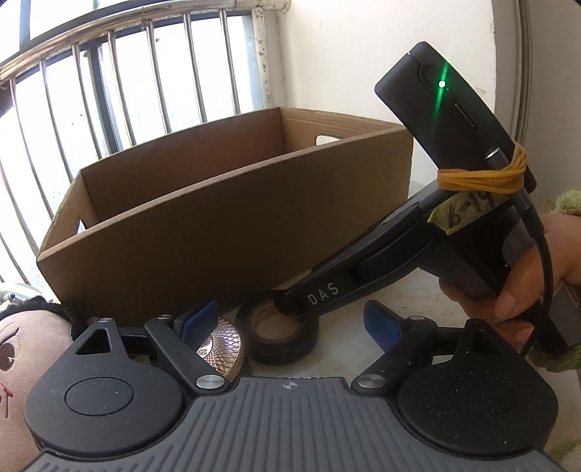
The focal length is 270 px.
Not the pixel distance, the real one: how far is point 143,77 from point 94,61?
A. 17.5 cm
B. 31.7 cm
A
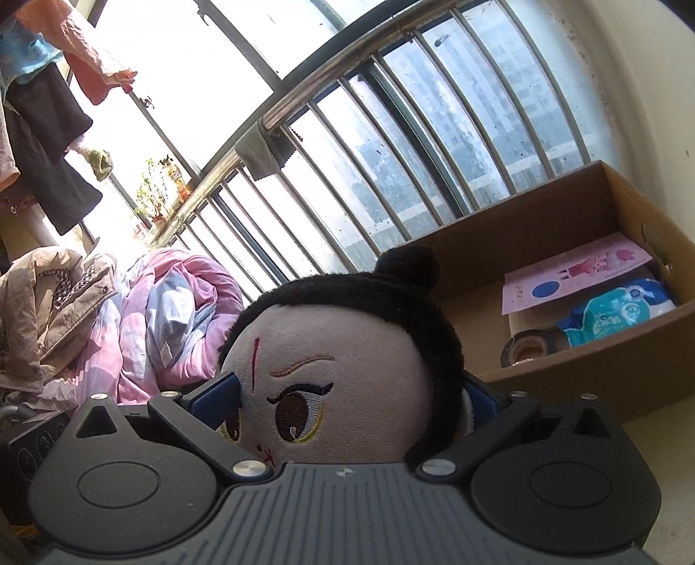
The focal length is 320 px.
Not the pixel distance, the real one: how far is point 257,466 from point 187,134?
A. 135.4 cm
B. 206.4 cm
A
